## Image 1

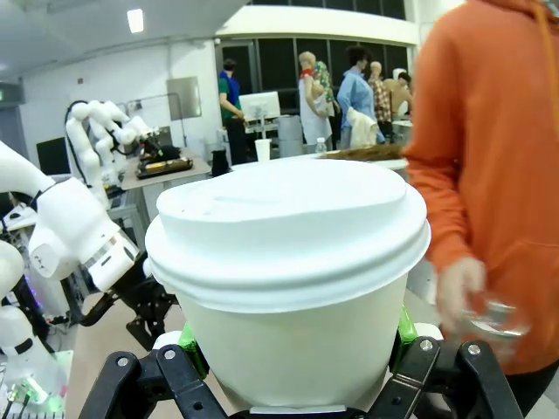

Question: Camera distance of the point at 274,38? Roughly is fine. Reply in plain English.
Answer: Measured from the camera, the point at 274,38 is 588 cm away.

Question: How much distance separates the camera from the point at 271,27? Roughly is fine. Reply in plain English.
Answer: The point at 271,27 sits 563 cm from the camera.

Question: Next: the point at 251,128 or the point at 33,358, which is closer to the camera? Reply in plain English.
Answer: Comparing the point at 251,128 with the point at 33,358, the nearer to the camera is the point at 33,358.

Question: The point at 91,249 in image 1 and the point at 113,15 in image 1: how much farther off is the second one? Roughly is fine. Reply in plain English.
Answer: The point at 113,15 in image 1 sits deeper in the scene than the point at 91,249 in image 1, by 257 cm.

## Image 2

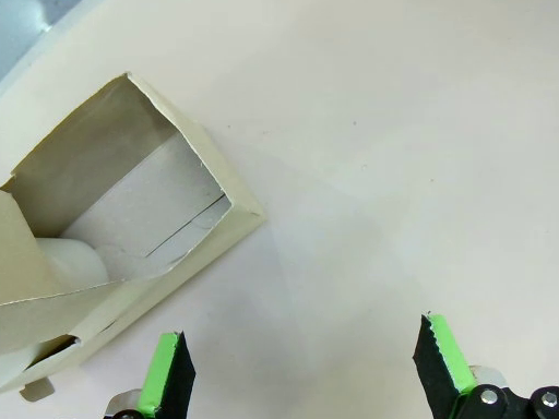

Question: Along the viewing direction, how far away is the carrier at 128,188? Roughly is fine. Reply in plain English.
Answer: Looking through the camera, the carrier at 128,188 is about 26 cm away.

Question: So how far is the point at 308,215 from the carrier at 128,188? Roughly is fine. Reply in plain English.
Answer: The straight-line distance between the point at 308,215 and the carrier at 128,188 is 13 cm.

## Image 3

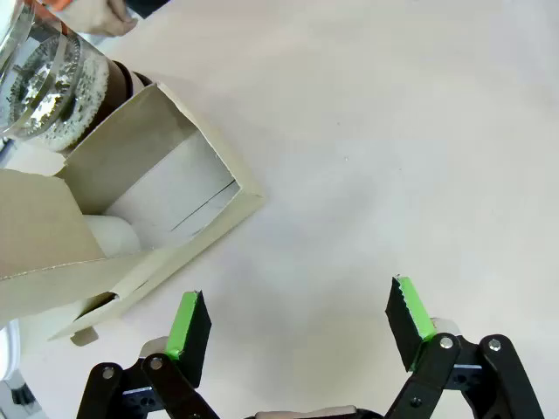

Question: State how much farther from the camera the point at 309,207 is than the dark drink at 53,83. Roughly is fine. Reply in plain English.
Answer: Seen from the camera, the point at 309,207 lies further off than the dark drink at 53,83 by about 9 cm.

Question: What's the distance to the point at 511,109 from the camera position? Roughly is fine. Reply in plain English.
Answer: The point at 511,109 lies at roughly 22 cm from the camera.

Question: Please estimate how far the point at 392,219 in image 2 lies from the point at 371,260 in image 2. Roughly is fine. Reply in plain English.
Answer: The actual distance between the point at 392,219 in image 2 and the point at 371,260 in image 2 is close to 3 cm.

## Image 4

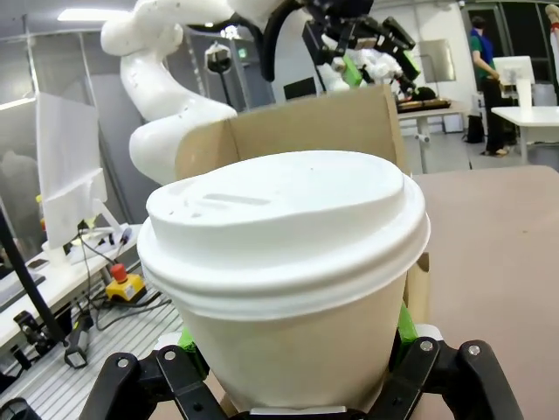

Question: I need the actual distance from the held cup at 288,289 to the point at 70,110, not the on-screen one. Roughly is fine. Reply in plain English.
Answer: The distance from the held cup at 288,289 to the point at 70,110 is 97 cm.

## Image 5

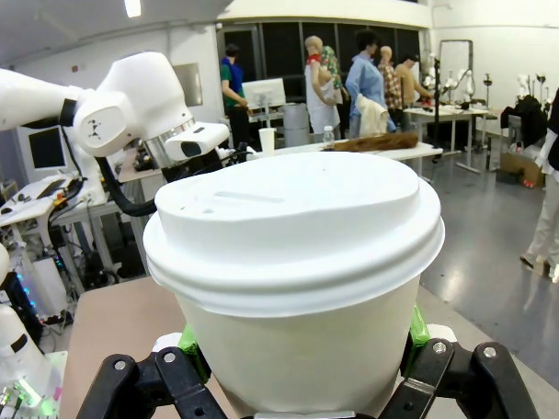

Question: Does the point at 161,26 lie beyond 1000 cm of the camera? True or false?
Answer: false

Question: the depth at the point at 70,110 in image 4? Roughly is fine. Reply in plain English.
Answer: The distance between the lens and the point at 70,110 in image 4 is 74 cm.

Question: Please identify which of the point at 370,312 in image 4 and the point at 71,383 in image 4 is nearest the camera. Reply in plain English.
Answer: Of the two, the point at 370,312 in image 4 and the point at 71,383 in image 4, the one nearest the camera is the point at 370,312 in image 4.

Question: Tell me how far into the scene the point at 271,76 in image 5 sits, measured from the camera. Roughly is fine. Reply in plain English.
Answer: The z-distance from the camera to the point at 271,76 in image 5 is 622 cm.

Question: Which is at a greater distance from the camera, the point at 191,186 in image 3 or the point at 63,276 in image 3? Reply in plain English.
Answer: Comparing the point at 191,186 in image 3 with the point at 63,276 in image 3, the object at greater depth is the point at 191,186 in image 3.

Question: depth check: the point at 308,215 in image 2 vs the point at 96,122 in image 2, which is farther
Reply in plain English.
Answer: As for the point at 308,215 in image 2 and the point at 96,122 in image 2, the farther away is the point at 308,215 in image 2.

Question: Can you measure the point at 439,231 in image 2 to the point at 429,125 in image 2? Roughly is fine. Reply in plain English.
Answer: Measured point to point, the point at 439,231 in image 2 and the point at 429,125 in image 2 are 7 cm apart.

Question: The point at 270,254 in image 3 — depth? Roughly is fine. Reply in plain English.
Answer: The point at 270,254 in image 3 appears at a camera distance of 24 cm.

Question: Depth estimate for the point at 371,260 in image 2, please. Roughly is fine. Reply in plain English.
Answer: The range from the camera to the point at 371,260 in image 2 is 23 cm.

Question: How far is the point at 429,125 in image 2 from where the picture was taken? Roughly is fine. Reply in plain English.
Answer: From the lens, the point at 429,125 in image 2 is about 24 cm away.

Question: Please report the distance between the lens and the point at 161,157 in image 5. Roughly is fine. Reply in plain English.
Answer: The point at 161,157 in image 5 lies at roughly 48 cm from the camera.

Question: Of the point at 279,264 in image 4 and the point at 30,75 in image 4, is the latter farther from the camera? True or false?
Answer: true

